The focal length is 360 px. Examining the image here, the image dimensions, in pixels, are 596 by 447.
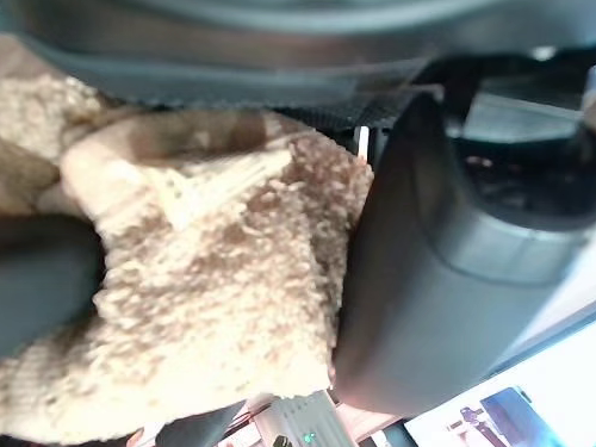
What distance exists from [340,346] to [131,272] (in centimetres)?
4.5

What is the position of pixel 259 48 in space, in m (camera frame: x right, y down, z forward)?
(-0.006, -0.026, 0.054)

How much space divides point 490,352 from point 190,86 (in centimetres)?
7.2

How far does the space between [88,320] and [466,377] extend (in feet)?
0.248

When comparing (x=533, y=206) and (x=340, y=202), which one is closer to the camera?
(x=533, y=206)

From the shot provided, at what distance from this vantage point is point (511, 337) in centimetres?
6.1

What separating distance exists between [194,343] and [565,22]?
0.255 feet

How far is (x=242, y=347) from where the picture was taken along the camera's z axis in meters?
0.072

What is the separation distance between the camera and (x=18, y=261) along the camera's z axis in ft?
0.208

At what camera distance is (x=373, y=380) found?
0.245 feet

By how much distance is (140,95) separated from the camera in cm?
6.7

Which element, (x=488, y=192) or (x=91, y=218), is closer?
(x=488, y=192)

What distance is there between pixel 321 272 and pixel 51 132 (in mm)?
62

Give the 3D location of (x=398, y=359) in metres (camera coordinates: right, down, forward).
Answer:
(0.020, 0.027, 0.070)

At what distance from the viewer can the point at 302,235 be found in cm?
7.3

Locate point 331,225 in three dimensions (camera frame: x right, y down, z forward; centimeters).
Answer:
(0.7, 0.1, 7.5)

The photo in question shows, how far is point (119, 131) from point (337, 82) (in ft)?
0.139

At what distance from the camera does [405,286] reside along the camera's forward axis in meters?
0.061

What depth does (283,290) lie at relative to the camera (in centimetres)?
7.2

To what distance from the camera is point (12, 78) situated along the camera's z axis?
0.071 m

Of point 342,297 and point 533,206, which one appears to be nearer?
point 533,206
